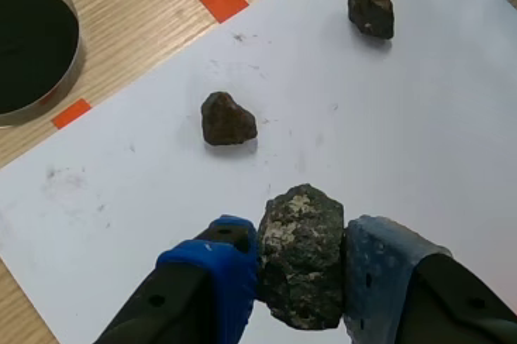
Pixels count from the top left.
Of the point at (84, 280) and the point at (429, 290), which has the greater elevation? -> point at (429, 290)
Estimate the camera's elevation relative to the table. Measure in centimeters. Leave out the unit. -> 25.7
